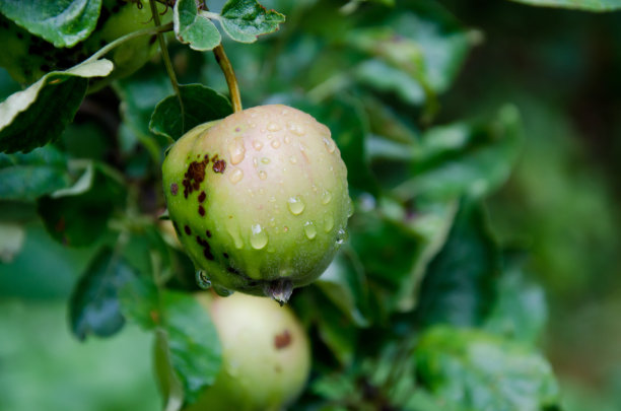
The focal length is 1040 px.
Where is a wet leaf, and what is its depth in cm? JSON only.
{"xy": [99, 296], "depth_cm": 42.6}
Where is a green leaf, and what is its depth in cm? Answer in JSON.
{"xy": [461, 273], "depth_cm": 46.6}
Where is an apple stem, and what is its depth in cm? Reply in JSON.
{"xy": [228, 77], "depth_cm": 30.2}
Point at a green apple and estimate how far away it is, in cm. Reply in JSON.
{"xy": [258, 200], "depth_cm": 29.1}
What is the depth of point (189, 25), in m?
0.29
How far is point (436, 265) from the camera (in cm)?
46.7
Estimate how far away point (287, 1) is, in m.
0.49
